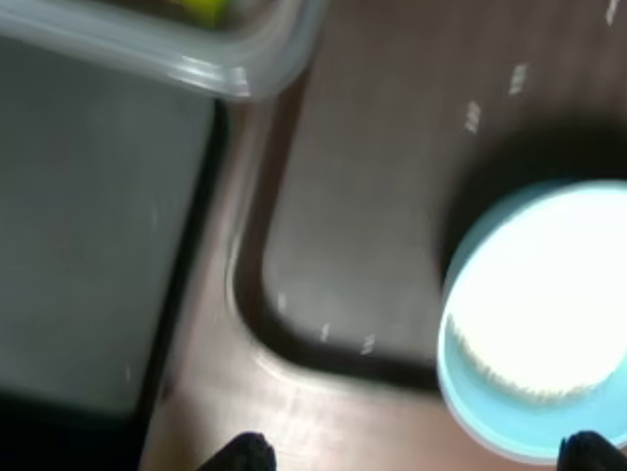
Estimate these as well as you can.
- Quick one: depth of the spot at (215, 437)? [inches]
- 12.4 inches.
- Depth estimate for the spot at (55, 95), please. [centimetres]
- 26.4 centimetres.
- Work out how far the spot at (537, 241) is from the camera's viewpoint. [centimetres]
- 27.8 centimetres.
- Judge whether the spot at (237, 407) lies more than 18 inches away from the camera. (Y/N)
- N.
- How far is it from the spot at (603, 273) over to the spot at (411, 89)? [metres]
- 0.126 metres.
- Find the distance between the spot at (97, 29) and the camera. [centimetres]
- 17.4 centimetres.
